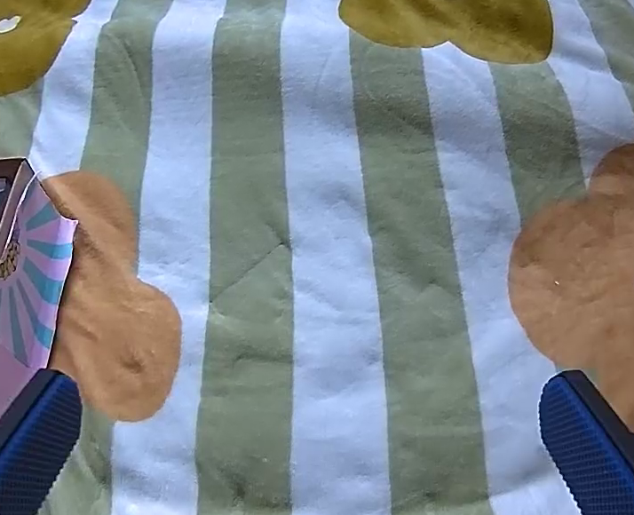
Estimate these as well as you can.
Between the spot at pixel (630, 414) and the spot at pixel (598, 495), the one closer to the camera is the spot at pixel (598, 495).
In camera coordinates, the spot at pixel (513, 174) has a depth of 443 millimetres.
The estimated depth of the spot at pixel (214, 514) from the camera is 354 millimetres.
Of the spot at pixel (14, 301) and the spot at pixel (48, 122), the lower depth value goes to the spot at pixel (14, 301).
